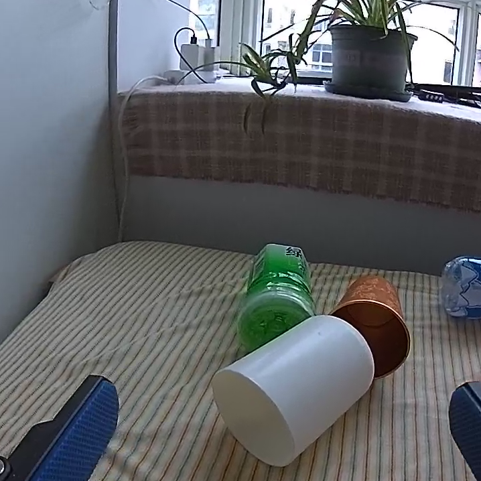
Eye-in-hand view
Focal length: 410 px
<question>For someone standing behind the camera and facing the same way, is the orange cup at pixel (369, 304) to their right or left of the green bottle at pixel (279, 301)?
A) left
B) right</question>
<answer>B</answer>
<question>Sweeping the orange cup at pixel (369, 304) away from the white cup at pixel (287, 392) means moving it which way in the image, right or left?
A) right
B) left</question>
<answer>A</answer>
